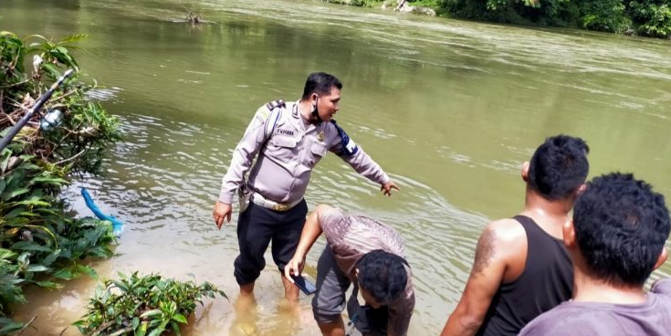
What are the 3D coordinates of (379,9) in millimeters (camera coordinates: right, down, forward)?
(3003, -10852, 35793)

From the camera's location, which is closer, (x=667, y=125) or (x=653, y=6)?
(x=667, y=125)

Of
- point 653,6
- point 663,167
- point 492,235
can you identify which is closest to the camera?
point 492,235

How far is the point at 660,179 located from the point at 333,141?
18.3ft

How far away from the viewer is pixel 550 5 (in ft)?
112

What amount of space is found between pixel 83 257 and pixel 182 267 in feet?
2.42

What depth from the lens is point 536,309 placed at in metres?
2.07

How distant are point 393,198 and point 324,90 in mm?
2873

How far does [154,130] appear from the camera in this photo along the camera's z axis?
7.18m

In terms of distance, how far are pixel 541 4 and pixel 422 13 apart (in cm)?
785

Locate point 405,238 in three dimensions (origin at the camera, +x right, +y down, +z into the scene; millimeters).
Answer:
(686, 691, 5098)

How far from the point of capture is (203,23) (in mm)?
18094

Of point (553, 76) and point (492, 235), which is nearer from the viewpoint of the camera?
point (492, 235)

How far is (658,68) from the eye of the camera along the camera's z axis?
58.5 ft

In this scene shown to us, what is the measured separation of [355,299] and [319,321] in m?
0.30

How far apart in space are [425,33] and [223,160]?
18.4m

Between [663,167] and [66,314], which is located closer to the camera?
[66,314]

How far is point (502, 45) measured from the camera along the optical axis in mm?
21229

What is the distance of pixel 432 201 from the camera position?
19.5 ft

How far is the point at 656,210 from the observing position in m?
1.49

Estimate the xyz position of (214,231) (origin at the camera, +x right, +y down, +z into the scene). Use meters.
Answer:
(-1.13, 0.59, 4.84)

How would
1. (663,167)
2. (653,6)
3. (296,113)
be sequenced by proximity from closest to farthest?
1. (296,113)
2. (663,167)
3. (653,6)

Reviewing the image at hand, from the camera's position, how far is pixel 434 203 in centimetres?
591
